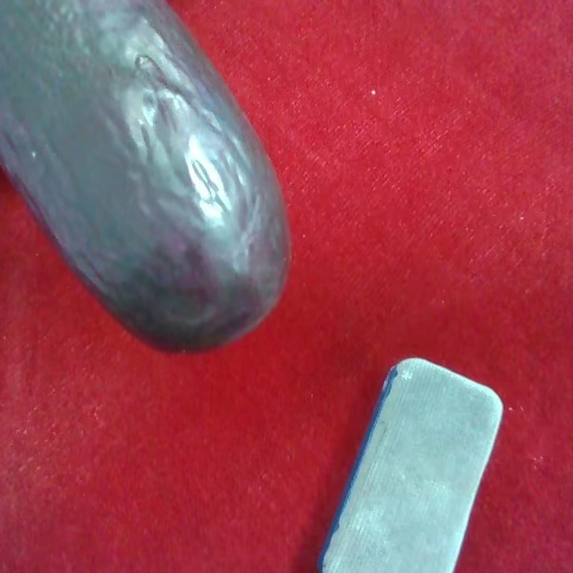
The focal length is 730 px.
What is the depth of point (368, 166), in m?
0.410
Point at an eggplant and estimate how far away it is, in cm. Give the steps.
Location: (129, 148)
Edge pixels: (26, 200), (220, 77)
Apparent span = √((220 − 26)² + (200 − 77)²) = 230 px
Actual span ≈ 4.1 cm
Distance = focal length × actual span / apparent span = 730 × 4.1 / 230 = 13.0 cm
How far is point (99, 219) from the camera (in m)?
0.121
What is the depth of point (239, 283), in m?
0.126
